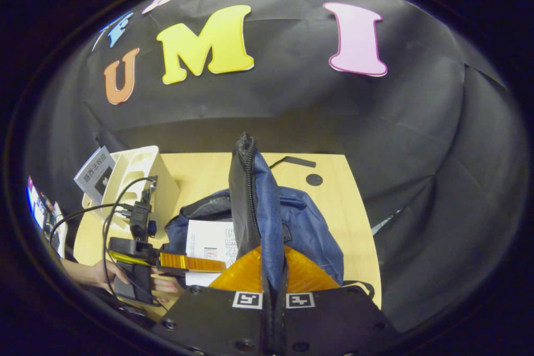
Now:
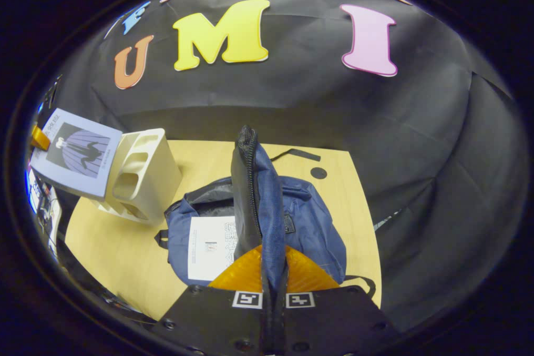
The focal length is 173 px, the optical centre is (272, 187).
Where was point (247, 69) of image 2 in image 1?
[235, 79]
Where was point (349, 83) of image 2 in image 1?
[338, 87]
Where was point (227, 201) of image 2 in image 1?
[224, 212]
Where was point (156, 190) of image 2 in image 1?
[156, 205]
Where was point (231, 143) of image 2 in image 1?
[227, 154]
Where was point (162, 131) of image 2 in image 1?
[155, 148]
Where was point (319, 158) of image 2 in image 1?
[315, 164]
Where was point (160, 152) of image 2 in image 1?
[156, 168]
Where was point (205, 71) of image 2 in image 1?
[193, 84]
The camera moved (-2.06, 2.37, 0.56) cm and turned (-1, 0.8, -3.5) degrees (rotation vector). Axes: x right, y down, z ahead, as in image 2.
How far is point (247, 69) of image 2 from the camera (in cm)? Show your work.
Match in image 1: (235, 79)
Lens distortion: too large to triangulate
Depth by eye: about 42.3 cm
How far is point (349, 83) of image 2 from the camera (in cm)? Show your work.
Match in image 1: (338, 87)
Lens distortion: too large to triangulate
Depth by eye: about 40.2 cm
